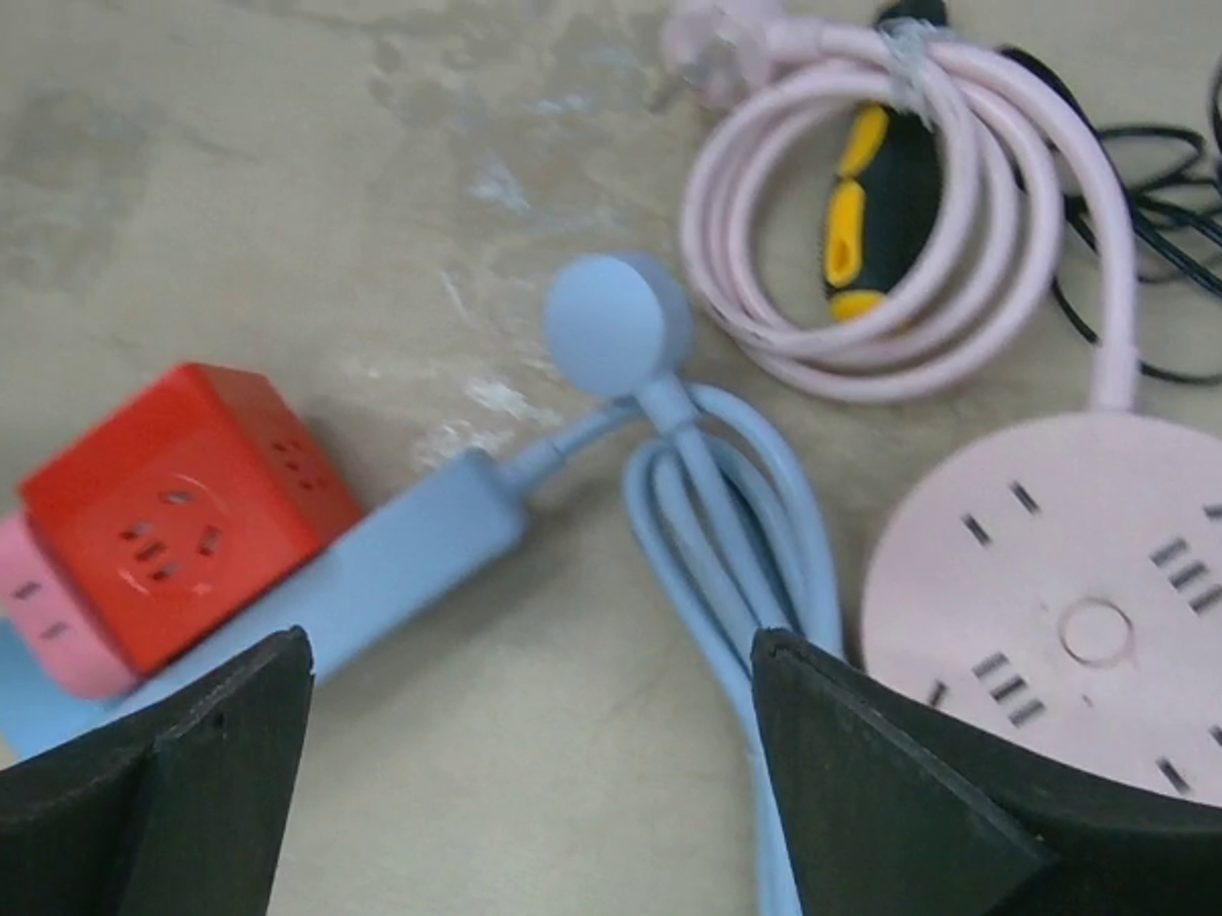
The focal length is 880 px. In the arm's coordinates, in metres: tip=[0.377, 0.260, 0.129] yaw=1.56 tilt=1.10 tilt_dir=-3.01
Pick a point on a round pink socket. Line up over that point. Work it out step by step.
Round pink socket: at (1115, 606)
Going straight down, the gripper lands at: (636, 688)
Gap right in the image ≈ 0.114 m
Gap up in the image ≈ 0.014 m
Image right, in the arm's axes = (cos(yaw), sin(yaw)) = (cos(1.56), sin(1.56)) = (0.011, 1.000)
Image up, in the arm's axes = (-sin(yaw), cos(yaw)) = (-1.000, 0.011)
Move = gap right × image right + gap up × image up = 0.114 × (0.011, 1.000) + 0.014 × (-1.000, 0.011) = (-0.013, 0.114) m
Goal = tip + move = (0.377, 0.260) + (-0.013, 0.114) = (0.364, 0.374) m
Distance to move = √((-0.013)² + 0.114²) = 0.115 m
Lined up before moving (within 0.02 m)? 0.115 ≥ 0.02, so no
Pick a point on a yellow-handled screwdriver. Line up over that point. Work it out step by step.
Yellow-handled screwdriver: at (882, 207)
Going straight down, the gripper lands at: (636, 688)
Gap right in the image ≈ 0.074 m
Gap up in the image ≈ 0.121 m
Image right, in the arm's axes = (cos(yaw), sin(yaw)) = (cos(1.56), sin(1.56)) = (0.011, 1.000)
Image up, in the arm's axes = (-sin(yaw), cos(yaw)) = (-1.000, 0.011)
Move = gap right × image right + gap up × image up = 0.074 × (0.011, 1.000) + 0.121 × (-1.000, 0.011) = (-0.120, 0.075) m
Goal = tip + move = (0.377, 0.260) + (-0.120, 0.075) = (0.257, 0.335) m
Distance to move = √((-0.120)² + 0.075²) = 0.142 m
Lined up before moving (within 0.02 m)? 0.142 ≥ 0.02, so no
